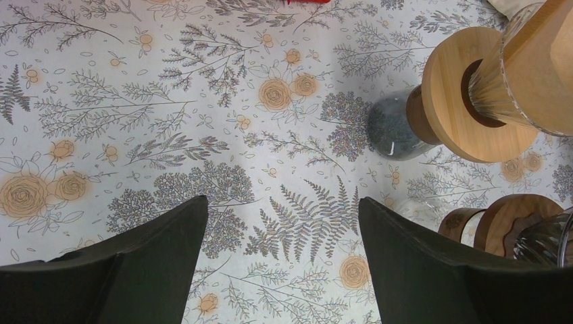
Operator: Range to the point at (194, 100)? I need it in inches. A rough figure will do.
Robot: About 13 inches.
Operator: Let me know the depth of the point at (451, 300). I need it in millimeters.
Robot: About 67 millimeters.
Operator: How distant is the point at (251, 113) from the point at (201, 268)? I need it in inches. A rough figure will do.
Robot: About 7 inches.
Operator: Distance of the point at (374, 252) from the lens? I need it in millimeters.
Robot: About 124 millimeters.
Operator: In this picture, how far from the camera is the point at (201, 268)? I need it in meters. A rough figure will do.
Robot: About 0.31 meters.
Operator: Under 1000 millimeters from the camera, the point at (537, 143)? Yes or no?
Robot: Yes.
